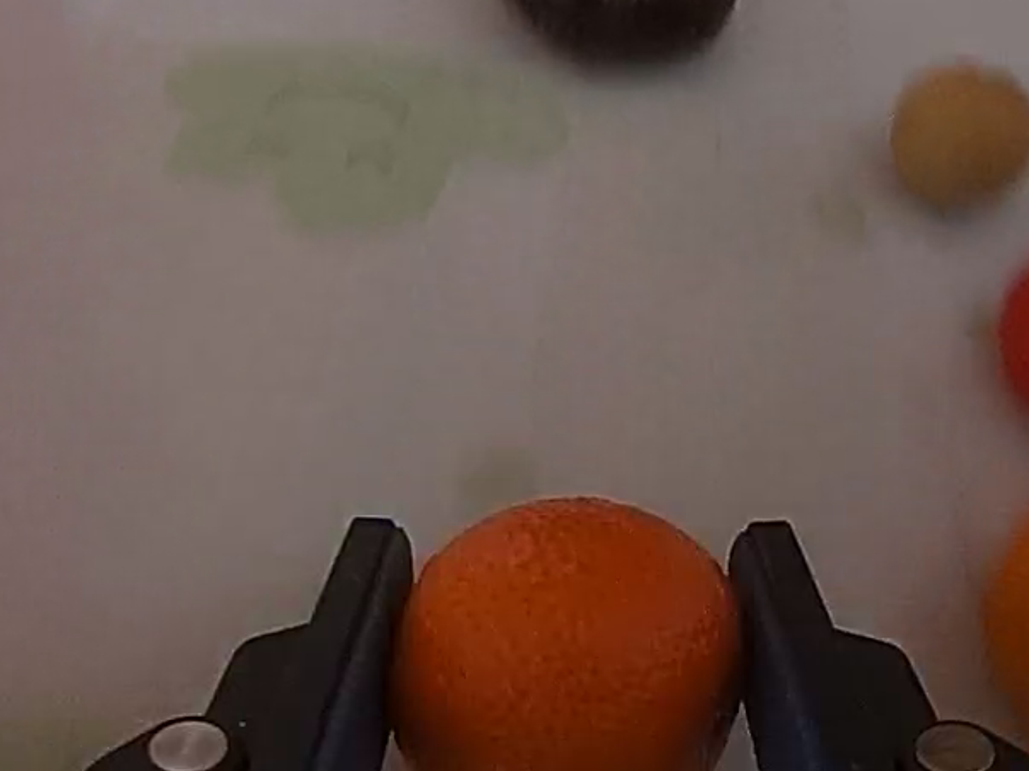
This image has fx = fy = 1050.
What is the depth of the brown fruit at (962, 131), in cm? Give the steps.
Actual size ≈ 2.6 cm
Opposite edges: (953, 65), (974, 211)
Size in the image = √((974 − 953)² + (211 − 65)²) = 148 px
Distance from the camera = focal length × actual size ÷ size in the image = 1050 × 2.6 ÷ 148 = 18.4 cm
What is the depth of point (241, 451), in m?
0.137
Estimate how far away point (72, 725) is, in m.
0.111
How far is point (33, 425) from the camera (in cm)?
13.3
